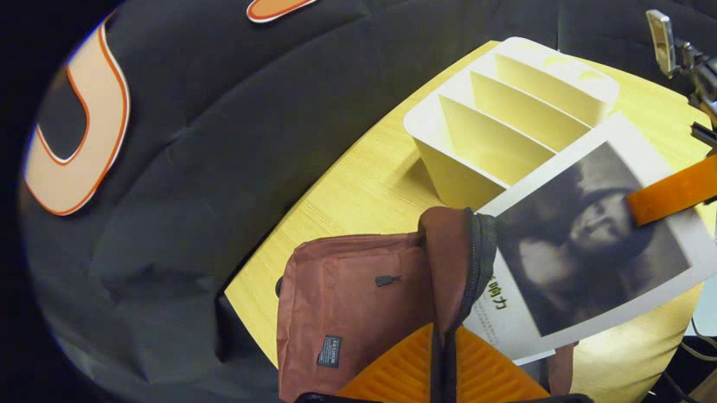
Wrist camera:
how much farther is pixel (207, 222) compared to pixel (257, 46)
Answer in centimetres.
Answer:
11.8 centimetres
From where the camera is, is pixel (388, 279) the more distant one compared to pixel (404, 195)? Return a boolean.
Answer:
False
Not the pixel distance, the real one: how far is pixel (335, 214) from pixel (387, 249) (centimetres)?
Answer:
21.3 centimetres
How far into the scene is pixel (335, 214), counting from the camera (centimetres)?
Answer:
55.9 centimetres
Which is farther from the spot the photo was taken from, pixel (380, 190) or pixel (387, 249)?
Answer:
Pixel (380, 190)
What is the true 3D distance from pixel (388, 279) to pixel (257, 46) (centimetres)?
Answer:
41.8 centimetres
